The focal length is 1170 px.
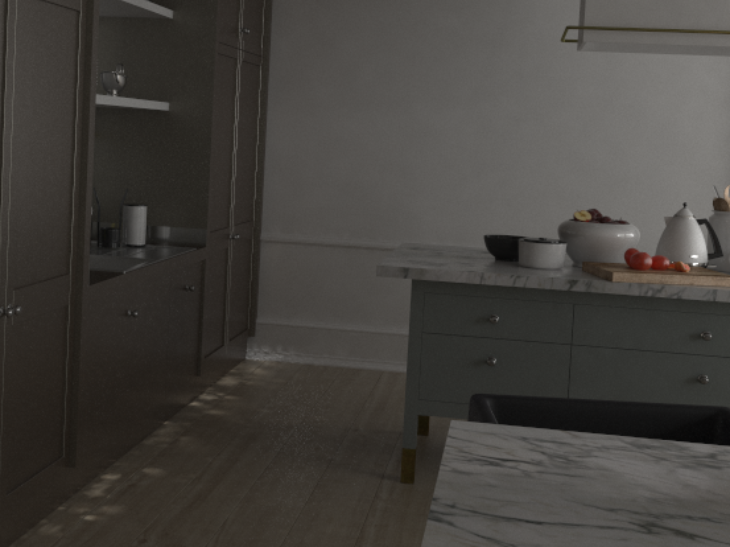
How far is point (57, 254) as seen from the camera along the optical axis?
10.6ft

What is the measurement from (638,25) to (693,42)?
0.19 metres

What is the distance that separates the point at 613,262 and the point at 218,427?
1590 mm

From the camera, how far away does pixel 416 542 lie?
335 centimetres

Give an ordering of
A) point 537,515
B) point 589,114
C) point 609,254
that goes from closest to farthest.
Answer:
point 537,515 → point 609,254 → point 589,114

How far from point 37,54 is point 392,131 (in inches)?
112

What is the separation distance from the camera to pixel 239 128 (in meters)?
5.29

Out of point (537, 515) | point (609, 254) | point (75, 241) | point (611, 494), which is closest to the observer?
point (537, 515)

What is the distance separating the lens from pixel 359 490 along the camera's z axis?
379cm

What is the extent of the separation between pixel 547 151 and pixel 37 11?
311 centimetres

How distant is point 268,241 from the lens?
18.9 feet

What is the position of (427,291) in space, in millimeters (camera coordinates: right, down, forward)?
(200, 56, 3826)

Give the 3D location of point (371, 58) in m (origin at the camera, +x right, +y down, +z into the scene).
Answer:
(0.03, -1.04, 5.62)

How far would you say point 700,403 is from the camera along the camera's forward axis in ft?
12.3

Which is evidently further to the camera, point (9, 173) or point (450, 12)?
point (450, 12)

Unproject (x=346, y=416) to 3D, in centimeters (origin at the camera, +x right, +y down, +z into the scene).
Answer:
(-8, 57, 476)

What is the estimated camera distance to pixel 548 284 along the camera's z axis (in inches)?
145

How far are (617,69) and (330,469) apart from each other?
254cm

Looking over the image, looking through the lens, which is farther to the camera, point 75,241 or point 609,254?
point 609,254

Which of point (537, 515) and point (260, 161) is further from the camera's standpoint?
point (260, 161)

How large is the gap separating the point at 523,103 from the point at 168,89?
177 cm

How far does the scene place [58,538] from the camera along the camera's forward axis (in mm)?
3178

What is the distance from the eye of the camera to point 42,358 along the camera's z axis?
3.20 metres
